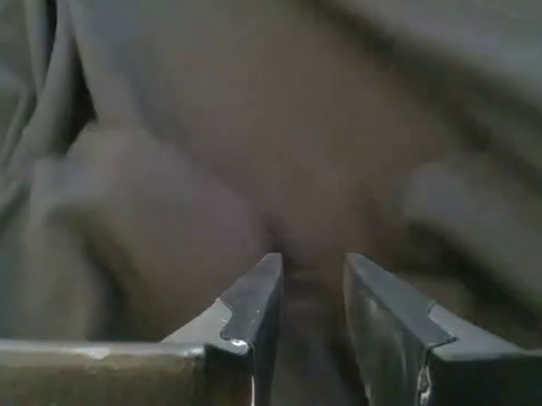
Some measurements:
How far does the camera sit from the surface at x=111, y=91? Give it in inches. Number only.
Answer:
6.4
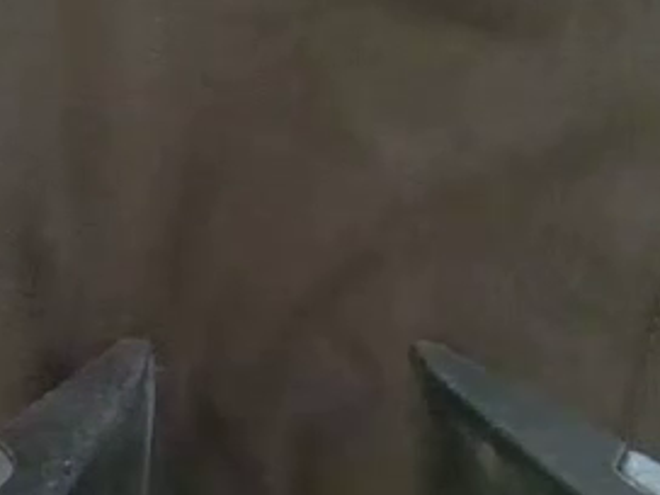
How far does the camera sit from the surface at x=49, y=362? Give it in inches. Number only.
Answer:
4.6
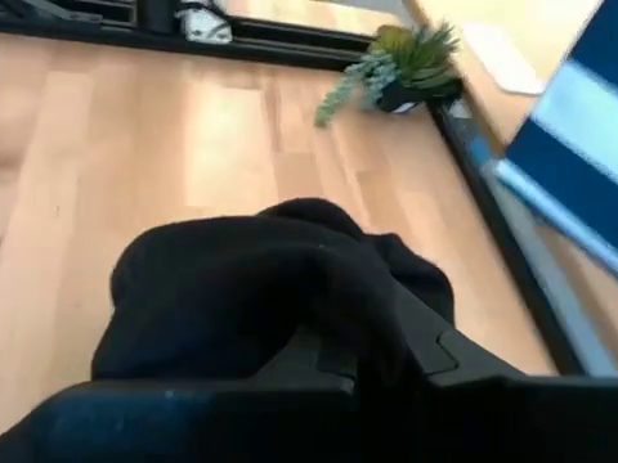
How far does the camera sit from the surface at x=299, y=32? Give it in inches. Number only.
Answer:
23.0
